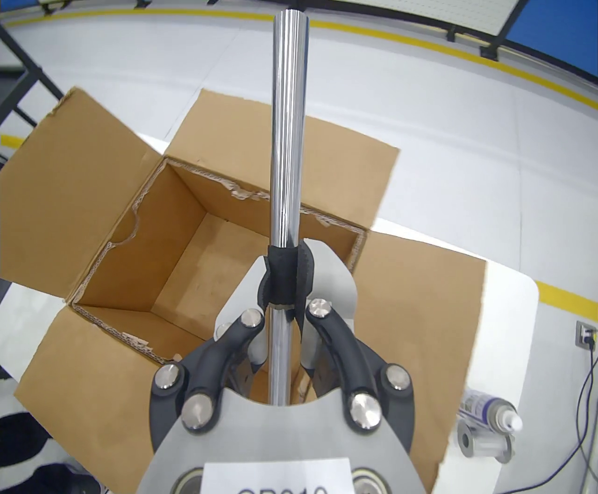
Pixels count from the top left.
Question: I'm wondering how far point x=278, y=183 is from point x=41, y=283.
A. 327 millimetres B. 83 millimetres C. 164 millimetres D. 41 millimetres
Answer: A

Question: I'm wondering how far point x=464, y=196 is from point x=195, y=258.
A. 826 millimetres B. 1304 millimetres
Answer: B

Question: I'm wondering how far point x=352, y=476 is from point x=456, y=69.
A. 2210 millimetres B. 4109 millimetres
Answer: A

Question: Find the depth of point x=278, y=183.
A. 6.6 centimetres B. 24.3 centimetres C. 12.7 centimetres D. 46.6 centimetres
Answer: C

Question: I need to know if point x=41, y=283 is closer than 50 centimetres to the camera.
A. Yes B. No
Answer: A

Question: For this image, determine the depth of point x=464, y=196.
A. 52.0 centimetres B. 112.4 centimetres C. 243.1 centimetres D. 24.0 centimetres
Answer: B

